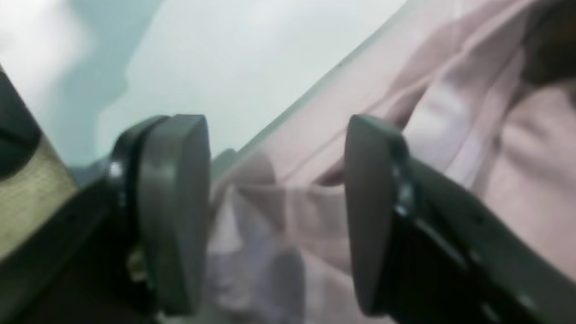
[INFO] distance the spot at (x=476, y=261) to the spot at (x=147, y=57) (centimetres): 16.2
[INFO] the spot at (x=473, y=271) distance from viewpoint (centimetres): 6.5
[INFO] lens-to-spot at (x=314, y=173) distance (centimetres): 17.2
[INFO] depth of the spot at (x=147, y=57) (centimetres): 19.2
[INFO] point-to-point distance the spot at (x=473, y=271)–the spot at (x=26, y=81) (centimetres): 19.1
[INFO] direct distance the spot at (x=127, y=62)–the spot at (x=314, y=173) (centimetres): 8.9
